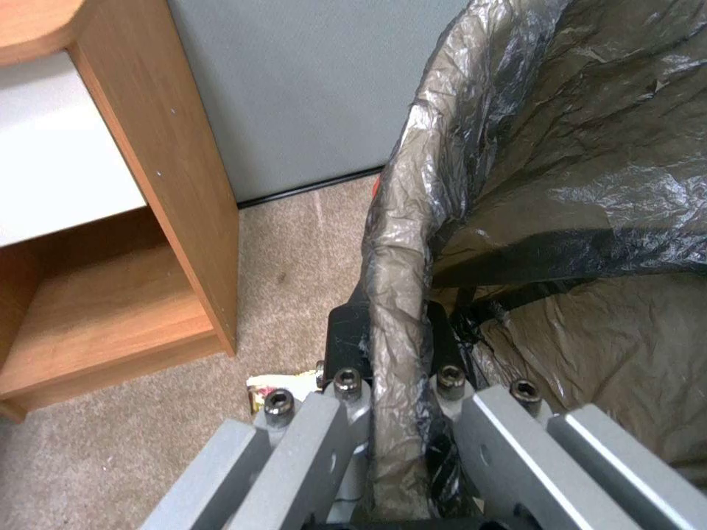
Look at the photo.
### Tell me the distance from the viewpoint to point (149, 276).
28.5 inches.

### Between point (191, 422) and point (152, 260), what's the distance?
Approximately 11.1 inches.

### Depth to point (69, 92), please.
That's 14.4 inches.

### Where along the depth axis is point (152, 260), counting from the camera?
About 29.3 inches.

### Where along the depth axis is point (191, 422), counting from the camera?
About 24.8 inches.

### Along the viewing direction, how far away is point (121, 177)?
Looks like 17.5 inches.

